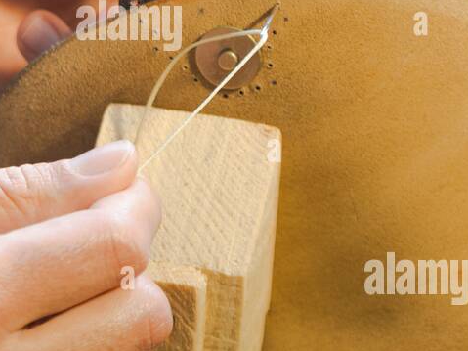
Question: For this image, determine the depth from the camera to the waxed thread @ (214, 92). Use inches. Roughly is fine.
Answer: 14 in

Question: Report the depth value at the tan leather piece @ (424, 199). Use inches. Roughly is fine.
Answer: 14 in

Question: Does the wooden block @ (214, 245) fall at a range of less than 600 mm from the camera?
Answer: yes

